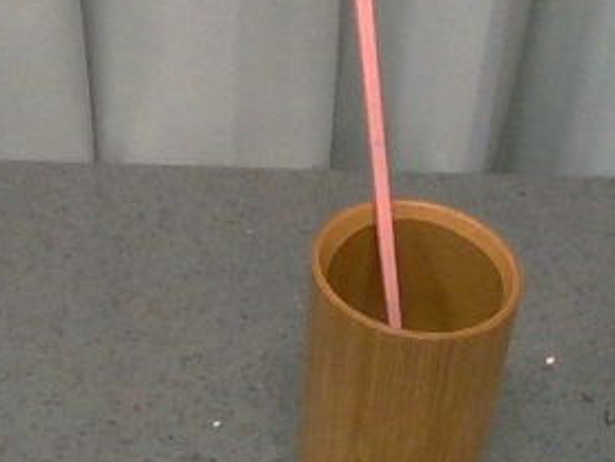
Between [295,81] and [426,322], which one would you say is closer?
[426,322]

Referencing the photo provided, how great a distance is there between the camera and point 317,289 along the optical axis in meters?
0.34

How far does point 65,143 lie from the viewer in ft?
2.02

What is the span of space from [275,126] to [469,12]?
149 millimetres

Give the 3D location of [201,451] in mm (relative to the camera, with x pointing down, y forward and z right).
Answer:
(104, 435, -51)

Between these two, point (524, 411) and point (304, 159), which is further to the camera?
point (304, 159)

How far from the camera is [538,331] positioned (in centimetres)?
52.1

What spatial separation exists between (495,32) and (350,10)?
0.10m

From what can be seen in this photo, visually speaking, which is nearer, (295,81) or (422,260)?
(422,260)

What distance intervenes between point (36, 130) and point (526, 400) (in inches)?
14.19

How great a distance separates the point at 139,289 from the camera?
522 mm

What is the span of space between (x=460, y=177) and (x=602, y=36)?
134 mm

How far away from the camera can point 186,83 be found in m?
0.60

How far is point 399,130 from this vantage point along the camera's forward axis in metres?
0.64

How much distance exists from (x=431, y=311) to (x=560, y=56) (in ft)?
1.01

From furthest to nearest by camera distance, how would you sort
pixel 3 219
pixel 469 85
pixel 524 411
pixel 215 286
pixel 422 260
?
1. pixel 469 85
2. pixel 3 219
3. pixel 215 286
4. pixel 524 411
5. pixel 422 260

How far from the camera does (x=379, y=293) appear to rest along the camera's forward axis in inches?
15.54

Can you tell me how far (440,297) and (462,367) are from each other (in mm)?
70

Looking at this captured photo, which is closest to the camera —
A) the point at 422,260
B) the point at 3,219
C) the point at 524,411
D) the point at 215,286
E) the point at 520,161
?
the point at 422,260

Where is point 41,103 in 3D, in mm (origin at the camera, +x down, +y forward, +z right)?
(-87, 590, -183)

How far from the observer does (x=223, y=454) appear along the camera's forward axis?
43.5cm

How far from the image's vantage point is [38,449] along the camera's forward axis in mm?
428

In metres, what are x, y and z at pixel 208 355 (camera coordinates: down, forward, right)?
(0.066, 0.485, -0.054)
